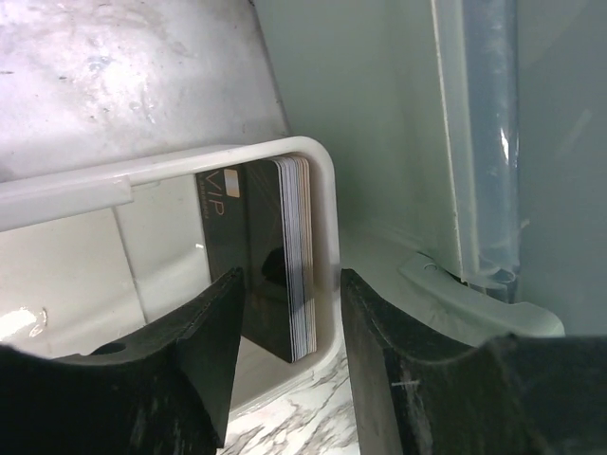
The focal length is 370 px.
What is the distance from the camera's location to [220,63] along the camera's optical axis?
0.531ft

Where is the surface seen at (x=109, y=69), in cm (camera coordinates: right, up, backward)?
(-7.5, 6.1, -14.0)

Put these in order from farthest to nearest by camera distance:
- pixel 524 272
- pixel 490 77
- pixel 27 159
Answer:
pixel 27 159 → pixel 524 272 → pixel 490 77

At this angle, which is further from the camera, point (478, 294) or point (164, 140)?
point (164, 140)

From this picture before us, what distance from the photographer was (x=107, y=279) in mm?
158

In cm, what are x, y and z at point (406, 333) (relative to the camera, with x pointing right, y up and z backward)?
(2.2, -2.3, -8.3)

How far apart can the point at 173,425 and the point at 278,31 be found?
0.143 m

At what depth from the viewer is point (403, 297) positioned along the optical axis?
149 mm

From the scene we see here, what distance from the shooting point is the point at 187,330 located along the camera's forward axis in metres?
0.087

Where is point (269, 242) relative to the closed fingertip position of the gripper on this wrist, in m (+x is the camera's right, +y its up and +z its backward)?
(-0.008, 0.015, 0.006)

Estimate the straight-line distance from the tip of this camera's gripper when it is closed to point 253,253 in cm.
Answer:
1.9

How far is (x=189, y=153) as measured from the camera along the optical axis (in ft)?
0.503

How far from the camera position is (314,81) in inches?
5.66

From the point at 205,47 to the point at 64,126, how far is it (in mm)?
64

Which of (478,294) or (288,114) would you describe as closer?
(478,294)

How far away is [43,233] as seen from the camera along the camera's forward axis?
0.457 feet

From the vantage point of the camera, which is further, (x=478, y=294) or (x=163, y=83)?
(x=163, y=83)

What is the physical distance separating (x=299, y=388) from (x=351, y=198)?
146mm

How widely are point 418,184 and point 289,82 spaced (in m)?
0.081

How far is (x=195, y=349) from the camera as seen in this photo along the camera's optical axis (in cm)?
8.3

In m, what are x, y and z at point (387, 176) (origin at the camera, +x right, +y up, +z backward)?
(0.028, 0.019, -0.129)

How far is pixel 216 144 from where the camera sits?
0.169 meters

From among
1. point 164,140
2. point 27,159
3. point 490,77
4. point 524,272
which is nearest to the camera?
point 490,77

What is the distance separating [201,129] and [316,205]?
0.216ft

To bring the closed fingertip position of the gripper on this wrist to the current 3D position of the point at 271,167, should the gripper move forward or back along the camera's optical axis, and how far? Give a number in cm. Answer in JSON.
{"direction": "back", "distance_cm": 1.9}

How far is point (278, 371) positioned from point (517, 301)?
95 millimetres

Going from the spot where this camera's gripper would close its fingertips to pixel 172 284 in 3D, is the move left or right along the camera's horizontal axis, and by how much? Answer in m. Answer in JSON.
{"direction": "left", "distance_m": 0.058}
